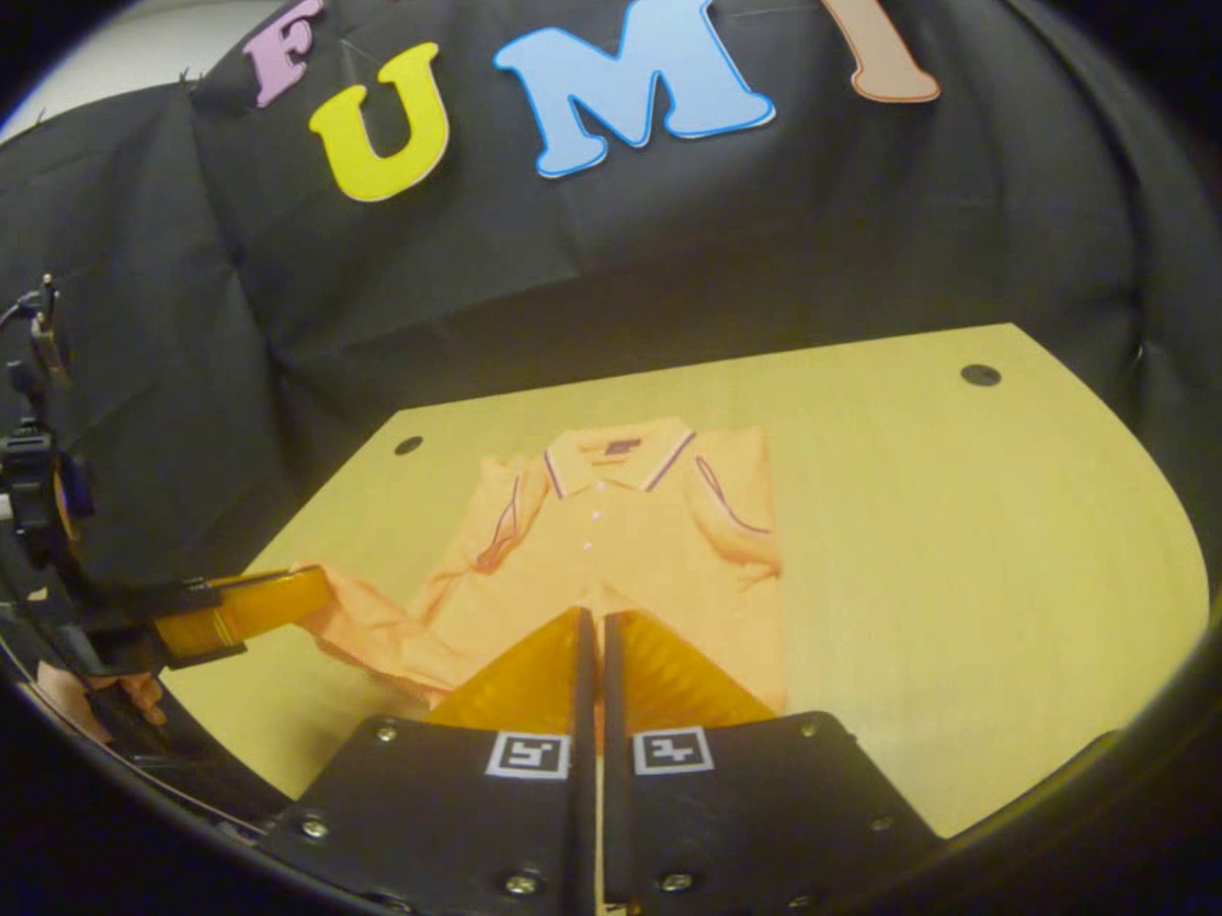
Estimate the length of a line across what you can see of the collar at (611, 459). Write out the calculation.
Actual size ≈ 14.9 cm
Opposite edges: (548, 469), (682, 450)
Size in pixels = sqrt((682 - 548)^2 + (469 - 450)^2) = 135 px
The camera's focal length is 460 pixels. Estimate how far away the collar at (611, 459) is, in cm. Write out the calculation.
Depth = focal length * actual size / size in pixels = 460 * 14.9 / 135 = 50.8 cm
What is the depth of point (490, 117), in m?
0.533
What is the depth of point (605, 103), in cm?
49.0
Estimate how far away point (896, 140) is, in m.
0.405
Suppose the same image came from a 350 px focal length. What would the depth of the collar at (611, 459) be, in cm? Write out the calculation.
Depth = focal length * actual size / size in pixels = 350 * 14.9 / 135 = 38.6 cm
